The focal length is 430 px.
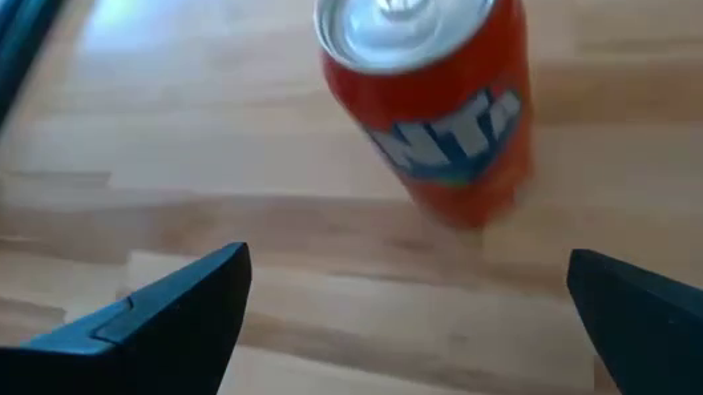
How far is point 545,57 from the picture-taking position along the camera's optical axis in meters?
0.237

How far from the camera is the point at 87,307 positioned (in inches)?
12.10

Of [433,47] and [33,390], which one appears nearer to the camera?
[33,390]

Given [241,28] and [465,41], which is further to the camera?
[241,28]

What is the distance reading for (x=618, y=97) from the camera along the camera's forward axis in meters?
0.212

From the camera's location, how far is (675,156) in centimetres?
19.1

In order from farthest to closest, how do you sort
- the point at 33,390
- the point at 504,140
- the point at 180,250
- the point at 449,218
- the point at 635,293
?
the point at 180,250 > the point at 449,218 > the point at 504,140 > the point at 635,293 > the point at 33,390

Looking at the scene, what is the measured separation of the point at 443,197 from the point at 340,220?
86 millimetres

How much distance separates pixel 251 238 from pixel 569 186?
184 mm

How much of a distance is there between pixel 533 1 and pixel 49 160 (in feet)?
1.349

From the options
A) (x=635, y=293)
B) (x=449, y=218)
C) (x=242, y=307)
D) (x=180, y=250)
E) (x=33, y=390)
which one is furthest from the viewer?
(x=180, y=250)

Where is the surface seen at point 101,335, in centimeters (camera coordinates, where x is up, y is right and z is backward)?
(-2.0, -3.6, -6.5)

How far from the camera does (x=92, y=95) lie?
0.409 meters

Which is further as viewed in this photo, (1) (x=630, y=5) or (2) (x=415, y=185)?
(1) (x=630, y=5)

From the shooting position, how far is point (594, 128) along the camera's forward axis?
0.211m

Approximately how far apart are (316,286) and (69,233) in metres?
0.224

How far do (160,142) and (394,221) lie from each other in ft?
0.683

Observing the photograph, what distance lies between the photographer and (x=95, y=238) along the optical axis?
331 mm

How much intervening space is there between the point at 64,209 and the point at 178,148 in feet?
0.376

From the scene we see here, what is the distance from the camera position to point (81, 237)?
1.107 ft

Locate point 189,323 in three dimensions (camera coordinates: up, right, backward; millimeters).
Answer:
(-23, -29, -80)

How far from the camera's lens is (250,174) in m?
0.293

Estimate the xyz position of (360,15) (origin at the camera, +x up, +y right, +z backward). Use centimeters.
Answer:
(5.3, 0.3, -12.6)
